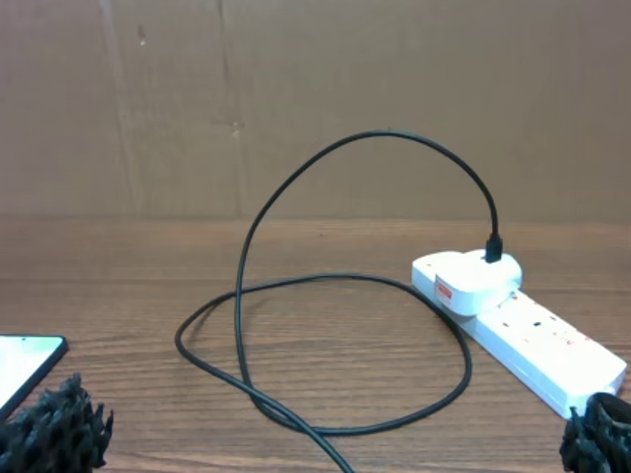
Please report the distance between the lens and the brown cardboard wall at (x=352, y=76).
56.3 cm.
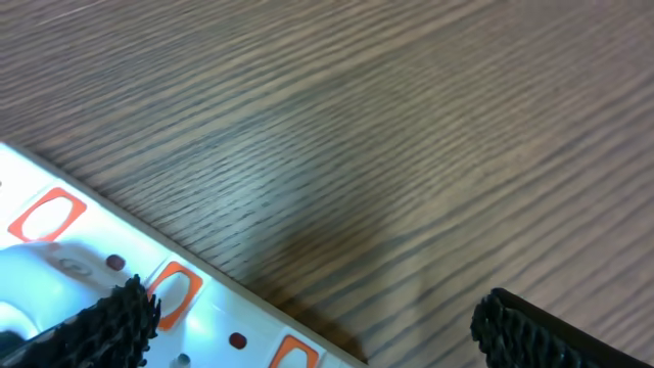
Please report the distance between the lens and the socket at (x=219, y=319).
12.3 cm.
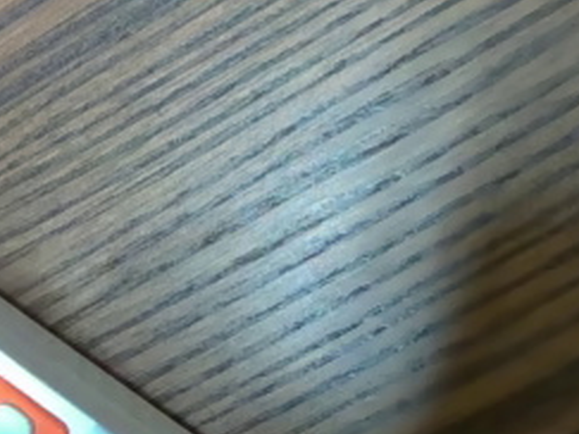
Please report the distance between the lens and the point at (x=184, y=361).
12.2 cm.
